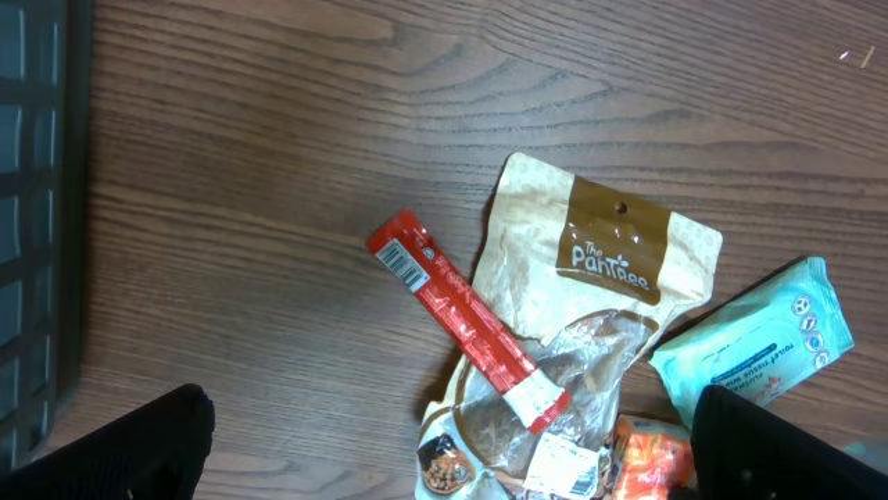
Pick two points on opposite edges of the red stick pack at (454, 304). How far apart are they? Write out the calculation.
True span ≈ 15.6 cm
Edges: (384, 225), (555, 417)
Span in the image = √((555 − 384)² + (417 − 225)²) = 257 px
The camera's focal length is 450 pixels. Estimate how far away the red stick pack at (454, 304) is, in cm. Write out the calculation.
Depth = focal length × true span / span in the image = 450 × 15.6 / 257 = 27.3 cm
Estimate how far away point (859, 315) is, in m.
0.325
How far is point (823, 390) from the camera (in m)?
0.338
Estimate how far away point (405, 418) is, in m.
0.301
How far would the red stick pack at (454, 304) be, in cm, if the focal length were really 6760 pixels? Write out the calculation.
Depth = focal length × true span / span in the image = 6760 × 15.6 / 257 = 410.3 cm
